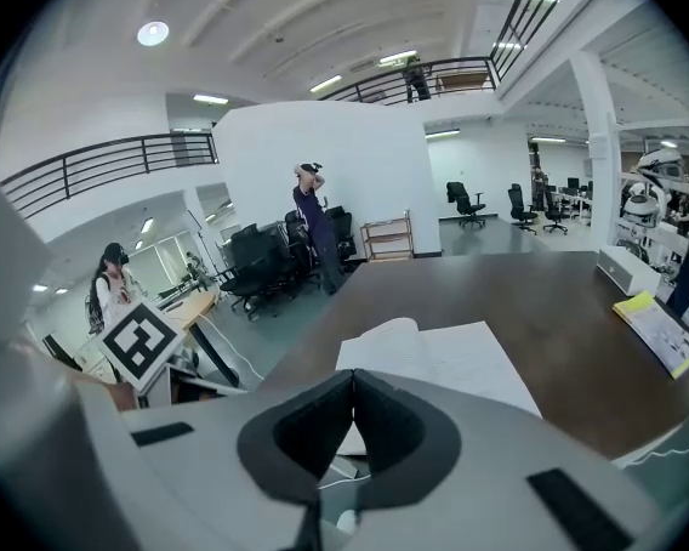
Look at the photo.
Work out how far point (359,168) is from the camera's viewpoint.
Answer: Maybe 242.2 centimeters.
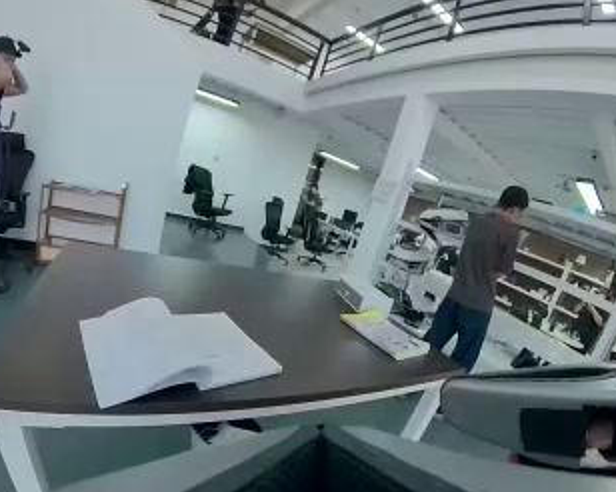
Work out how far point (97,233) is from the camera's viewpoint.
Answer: Maybe 242.7 centimeters.
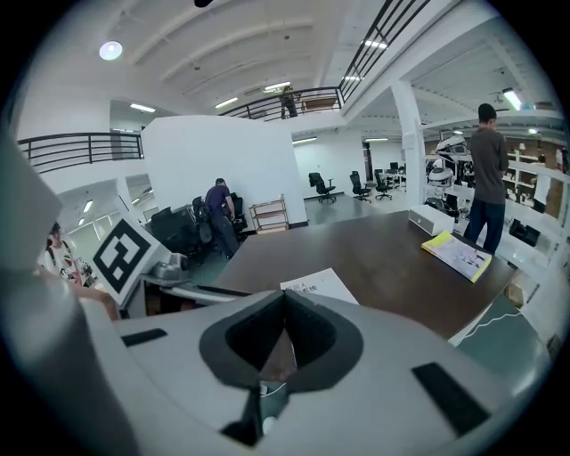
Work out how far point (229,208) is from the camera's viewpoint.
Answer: Maybe 202.8 centimeters.
